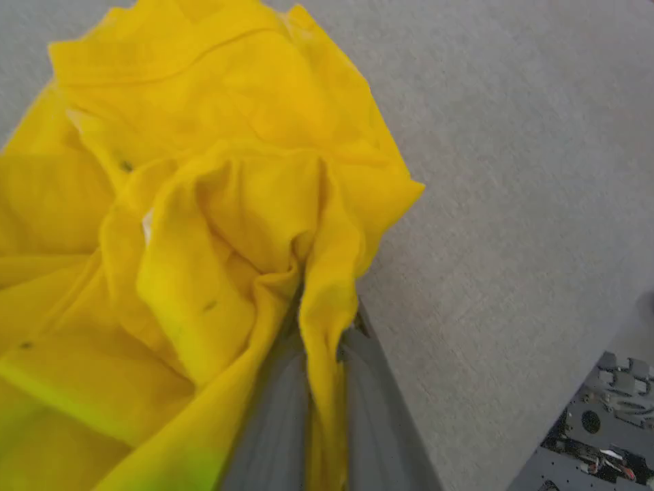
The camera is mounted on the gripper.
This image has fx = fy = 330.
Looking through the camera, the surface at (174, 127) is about 16.1 centimetres away.
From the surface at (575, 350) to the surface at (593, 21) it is 29.0 centimetres.
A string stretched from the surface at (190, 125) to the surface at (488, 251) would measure 16.1 centimetres.
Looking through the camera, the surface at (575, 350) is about 16.0 centimetres away.
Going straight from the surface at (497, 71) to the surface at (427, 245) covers 15.1 centimetres.
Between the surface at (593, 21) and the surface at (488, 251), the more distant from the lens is the surface at (593, 21).
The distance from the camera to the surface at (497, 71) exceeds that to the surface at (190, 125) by 6.6 centimetres.
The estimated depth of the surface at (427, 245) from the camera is 16.6 centimetres.
